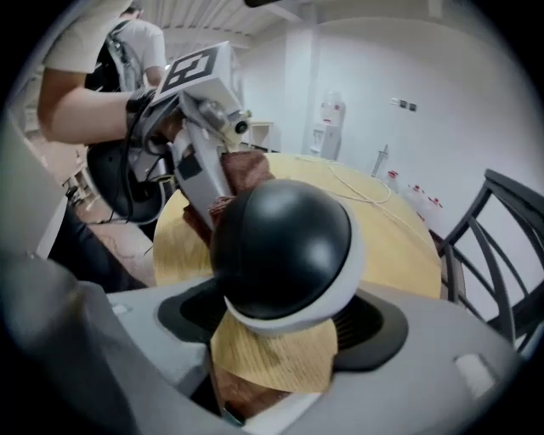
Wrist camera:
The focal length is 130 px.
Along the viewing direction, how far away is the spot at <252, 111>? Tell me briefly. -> Estimated at 101.4 inches.
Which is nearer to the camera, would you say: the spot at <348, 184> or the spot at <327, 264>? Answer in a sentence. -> It looks like the spot at <327, 264> is nearer.
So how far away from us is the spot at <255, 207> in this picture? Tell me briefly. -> 3.2 inches from the camera.
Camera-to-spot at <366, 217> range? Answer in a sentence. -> It's 8.9 inches away.
